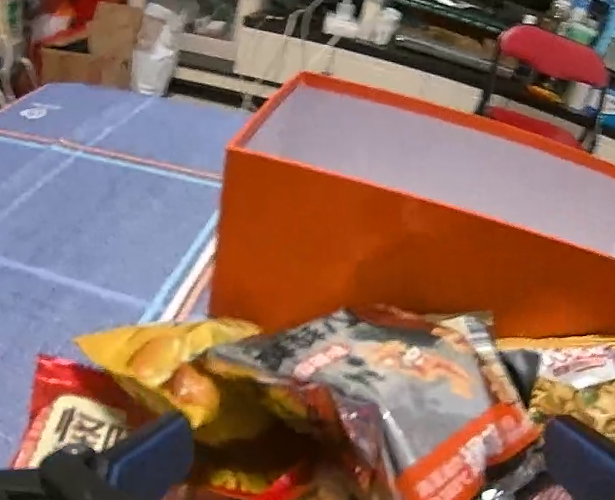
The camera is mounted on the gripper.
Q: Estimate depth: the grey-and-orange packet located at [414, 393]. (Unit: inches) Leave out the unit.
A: 5.9
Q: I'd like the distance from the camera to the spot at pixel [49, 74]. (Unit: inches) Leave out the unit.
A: 52.9
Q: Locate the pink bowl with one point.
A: Pink bowl not visible
